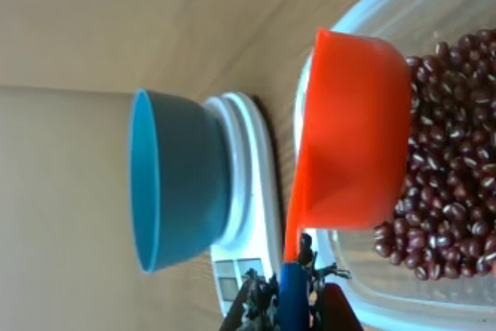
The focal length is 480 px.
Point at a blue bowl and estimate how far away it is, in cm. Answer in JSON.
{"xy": [178, 146], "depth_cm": 38.2}
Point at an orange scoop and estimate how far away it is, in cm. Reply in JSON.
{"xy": [352, 153], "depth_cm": 11.8}
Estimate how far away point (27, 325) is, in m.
1.021
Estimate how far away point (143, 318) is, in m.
1.037
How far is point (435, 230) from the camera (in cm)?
19.1
